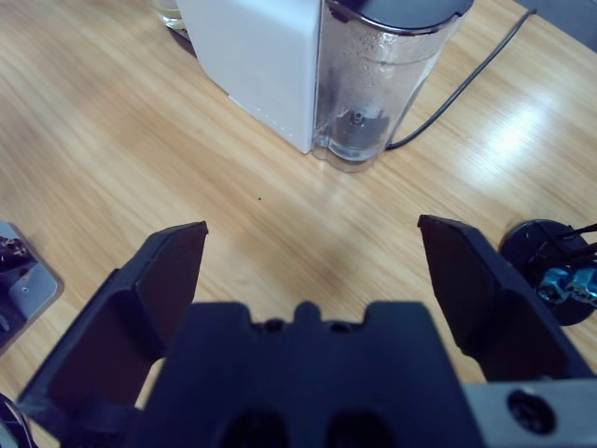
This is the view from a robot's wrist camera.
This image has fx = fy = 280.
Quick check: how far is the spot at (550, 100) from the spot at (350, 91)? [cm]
32.6 cm
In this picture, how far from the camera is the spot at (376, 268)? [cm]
28.5 cm
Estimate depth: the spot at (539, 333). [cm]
6.4 cm
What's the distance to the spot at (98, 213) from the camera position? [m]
0.294 m
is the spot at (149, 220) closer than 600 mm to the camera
yes
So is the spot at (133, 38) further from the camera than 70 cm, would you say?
no
